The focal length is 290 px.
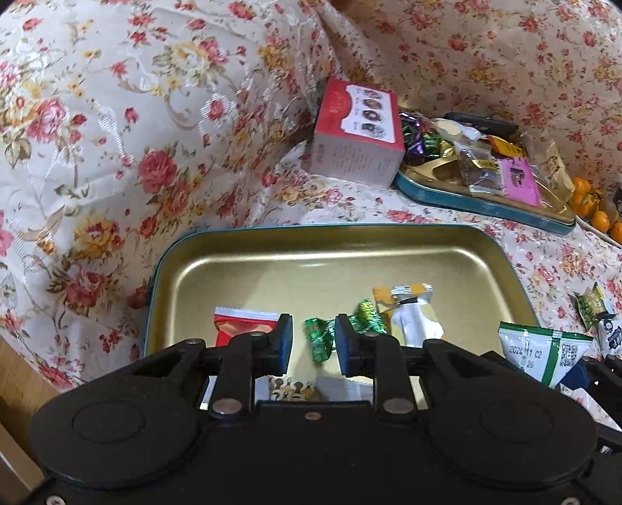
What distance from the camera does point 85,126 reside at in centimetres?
10.5

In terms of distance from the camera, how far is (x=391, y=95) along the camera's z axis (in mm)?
350

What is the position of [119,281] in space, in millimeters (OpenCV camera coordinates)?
(-118, 17, 147)

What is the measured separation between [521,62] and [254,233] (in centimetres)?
43.1

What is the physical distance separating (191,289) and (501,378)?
22.1cm

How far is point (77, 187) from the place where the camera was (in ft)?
0.34

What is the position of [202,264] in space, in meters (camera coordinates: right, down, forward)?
(-0.095, 0.009, 0.235)

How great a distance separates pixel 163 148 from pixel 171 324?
13.2cm

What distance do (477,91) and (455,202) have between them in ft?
0.73

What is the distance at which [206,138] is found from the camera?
0.17 meters

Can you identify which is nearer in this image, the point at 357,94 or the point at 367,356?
the point at 367,356

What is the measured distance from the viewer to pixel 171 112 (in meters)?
0.14

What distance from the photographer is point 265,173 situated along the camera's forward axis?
1.110 feet

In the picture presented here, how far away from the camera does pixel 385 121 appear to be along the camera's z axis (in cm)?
30.7

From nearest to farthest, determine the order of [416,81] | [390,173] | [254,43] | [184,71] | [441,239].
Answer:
[184,71], [254,43], [441,239], [390,173], [416,81]

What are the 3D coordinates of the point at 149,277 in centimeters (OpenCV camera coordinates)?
(-11.6, 1.7, 18.1)

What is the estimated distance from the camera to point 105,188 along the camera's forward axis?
0.12 m

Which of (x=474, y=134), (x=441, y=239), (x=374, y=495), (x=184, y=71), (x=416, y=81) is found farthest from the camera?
(x=416, y=81)

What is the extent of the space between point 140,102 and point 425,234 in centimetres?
25.2

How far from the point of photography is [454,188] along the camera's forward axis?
0.980 ft

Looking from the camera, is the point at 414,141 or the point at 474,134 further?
the point at 474,134

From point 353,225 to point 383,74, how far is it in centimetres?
28.4

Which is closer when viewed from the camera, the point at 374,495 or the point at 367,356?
the point at 374,495
